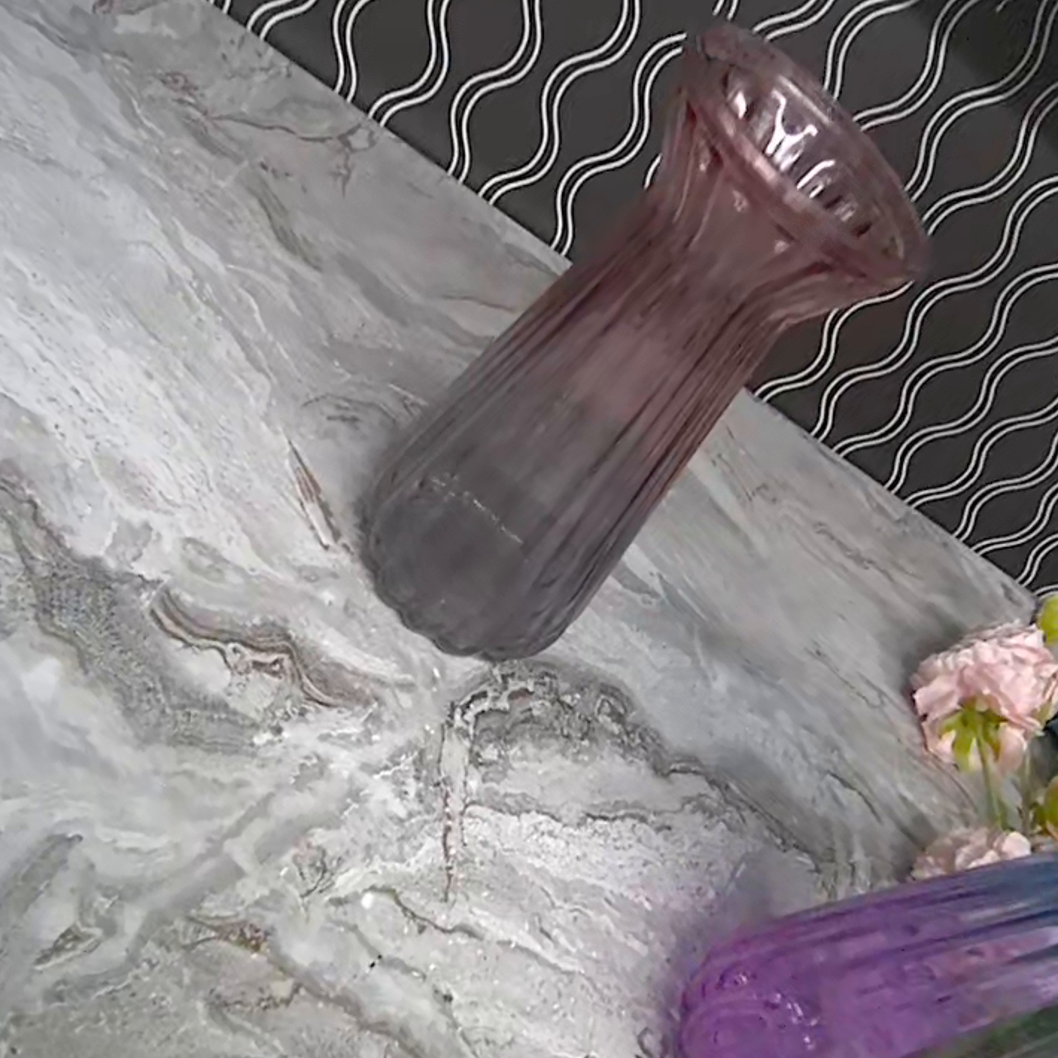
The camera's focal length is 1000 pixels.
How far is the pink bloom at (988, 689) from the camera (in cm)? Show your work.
Real span ≈ 7.8 cm
Opposite edges: (971, 636), (1012, 762)
Apparent span = √((1012 − 971)² + (762 − 636)²) = 133 px
Depth = focal length × real span / apparent span = 1000 × 7.8 / 133 = 58.6 cm
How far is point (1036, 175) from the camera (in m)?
0.630
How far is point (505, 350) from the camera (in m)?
0.361
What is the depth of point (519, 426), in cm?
35.2
